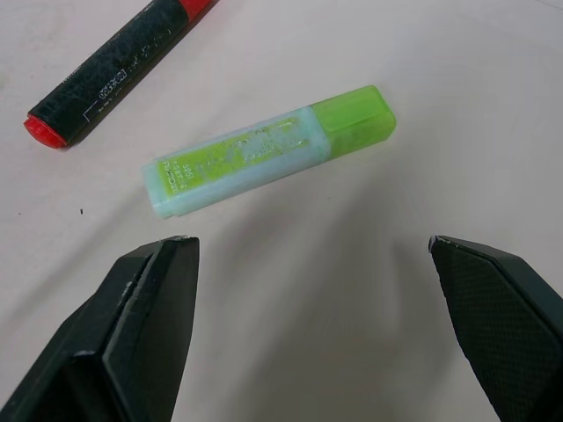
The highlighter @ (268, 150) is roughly 2.4 centimetres across.
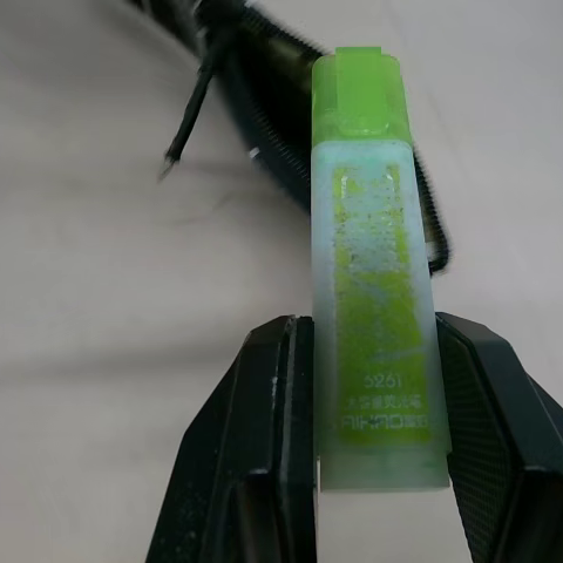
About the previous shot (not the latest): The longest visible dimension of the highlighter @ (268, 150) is 10.2 centimetres.
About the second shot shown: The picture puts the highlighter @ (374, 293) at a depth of 9.1 centimetres.
